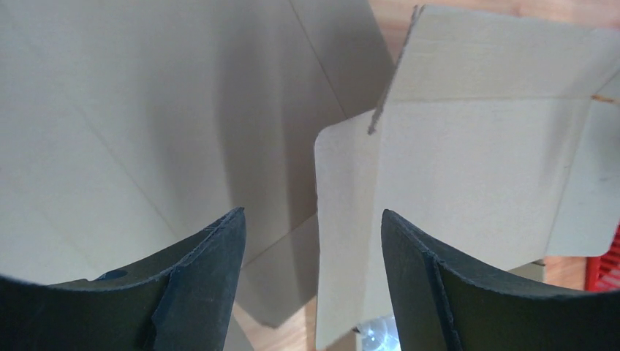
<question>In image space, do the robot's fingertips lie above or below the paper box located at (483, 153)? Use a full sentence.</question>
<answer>The robot's fingertips appear below the paper box located at (483, 153) in the frame.</answer>
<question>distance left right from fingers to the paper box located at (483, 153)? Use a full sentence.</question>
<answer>With respect to the gripper tips, the lateral displacement of the paper box located at (483, 153) is 14.0 cm right.</answer>
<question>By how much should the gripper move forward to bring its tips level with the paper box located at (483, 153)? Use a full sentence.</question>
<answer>The approach-axis offset between the TCP and the paper box located at (483, 153) is 9.9 cm.</answer>
